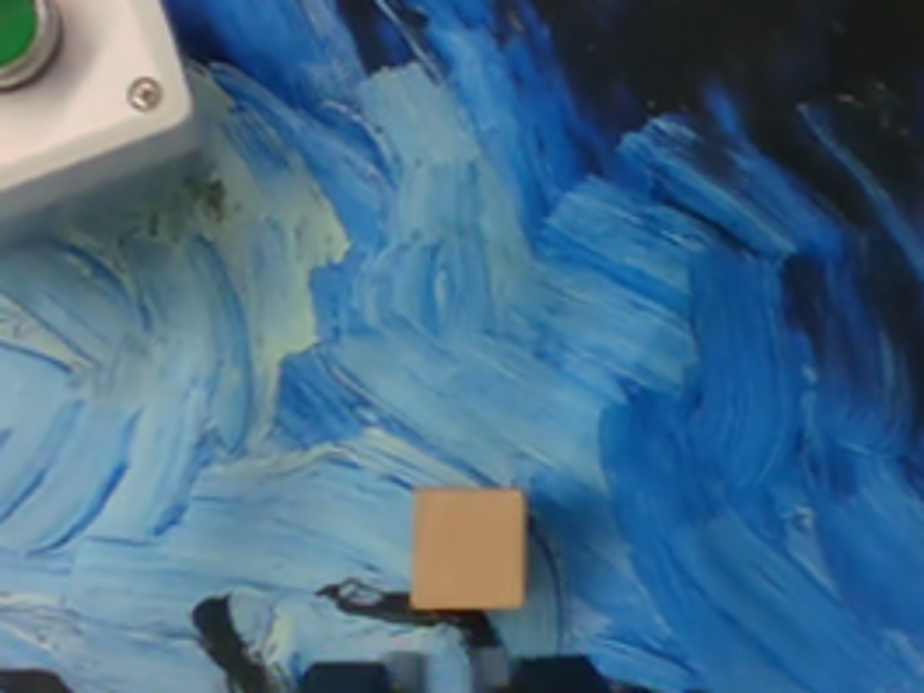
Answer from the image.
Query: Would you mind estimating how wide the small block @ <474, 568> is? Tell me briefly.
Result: Best guess: 1.1 inches.
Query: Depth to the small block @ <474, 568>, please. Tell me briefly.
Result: About 15.8 inches.
